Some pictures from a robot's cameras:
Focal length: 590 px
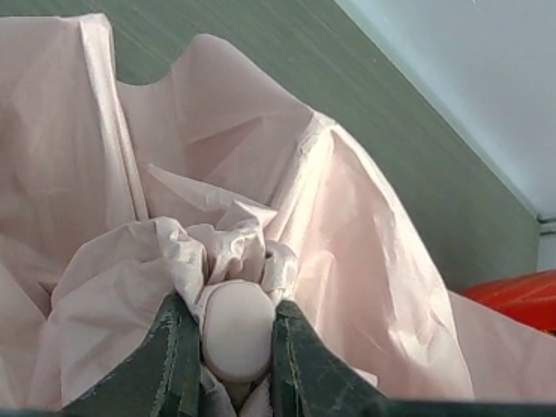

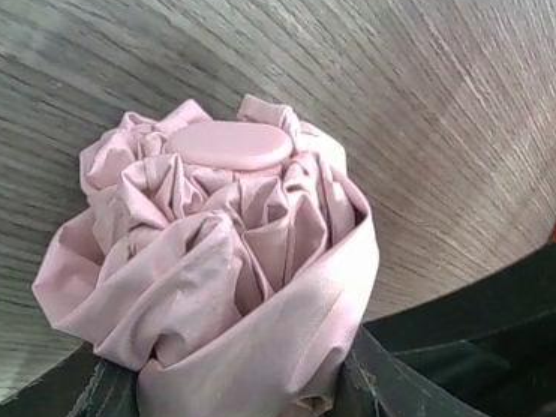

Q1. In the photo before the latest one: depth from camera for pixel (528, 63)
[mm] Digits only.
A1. 720

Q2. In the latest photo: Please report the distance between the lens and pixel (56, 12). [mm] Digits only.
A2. 105

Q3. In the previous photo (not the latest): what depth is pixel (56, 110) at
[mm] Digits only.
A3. 228

